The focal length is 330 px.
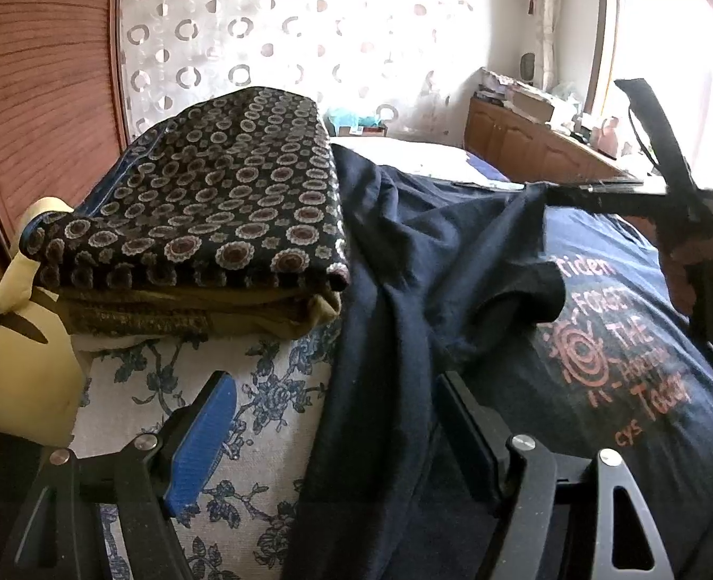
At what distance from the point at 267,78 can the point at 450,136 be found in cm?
130.0

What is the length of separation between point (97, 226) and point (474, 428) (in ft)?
0.592

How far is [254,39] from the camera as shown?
55.13 inches

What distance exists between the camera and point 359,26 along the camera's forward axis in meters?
1.493

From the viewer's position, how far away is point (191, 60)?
1.368 meters

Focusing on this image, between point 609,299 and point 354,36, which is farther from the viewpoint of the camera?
point 354,36

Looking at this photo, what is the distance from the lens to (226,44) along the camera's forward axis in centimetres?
137.2

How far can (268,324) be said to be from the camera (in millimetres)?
158

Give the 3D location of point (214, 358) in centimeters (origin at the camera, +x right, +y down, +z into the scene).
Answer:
(-7.3, 3.6, 15.7)

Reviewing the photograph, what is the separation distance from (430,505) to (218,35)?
2104 millimetres

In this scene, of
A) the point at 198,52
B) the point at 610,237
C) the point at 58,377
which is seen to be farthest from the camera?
the point at 198,52

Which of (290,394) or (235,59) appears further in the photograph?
(235,59)

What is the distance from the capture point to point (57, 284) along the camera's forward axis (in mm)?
114

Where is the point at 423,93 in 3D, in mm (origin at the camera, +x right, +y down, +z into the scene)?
(462, -1290, 1851)

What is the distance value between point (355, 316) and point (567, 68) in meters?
2.376

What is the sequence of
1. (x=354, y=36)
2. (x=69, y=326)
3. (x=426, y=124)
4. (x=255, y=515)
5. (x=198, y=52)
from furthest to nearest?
(x=426, y=124), (x=354, y=36), (x=198, y=52), (x=69, y=326), (x=255, y=515)

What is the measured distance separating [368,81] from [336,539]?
217.4 cm

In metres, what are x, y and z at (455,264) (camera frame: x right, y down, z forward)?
(0.069, -0.018, 0.223)

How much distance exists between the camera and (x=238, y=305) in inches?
5.70

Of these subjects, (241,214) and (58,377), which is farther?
(58,377)

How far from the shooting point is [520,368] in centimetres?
17.0

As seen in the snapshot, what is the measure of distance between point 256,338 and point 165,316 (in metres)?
0.051

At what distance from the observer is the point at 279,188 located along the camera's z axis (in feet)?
0.619
